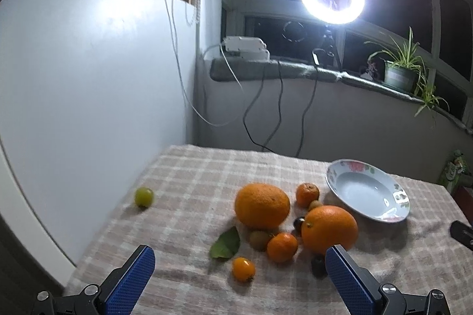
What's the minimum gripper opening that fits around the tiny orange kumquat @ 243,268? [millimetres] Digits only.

26

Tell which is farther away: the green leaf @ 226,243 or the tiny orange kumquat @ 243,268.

green leaf

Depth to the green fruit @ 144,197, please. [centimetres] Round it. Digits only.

29

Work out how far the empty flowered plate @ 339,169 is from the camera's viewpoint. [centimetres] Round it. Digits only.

36

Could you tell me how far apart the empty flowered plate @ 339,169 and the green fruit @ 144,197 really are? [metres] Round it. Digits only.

0.36

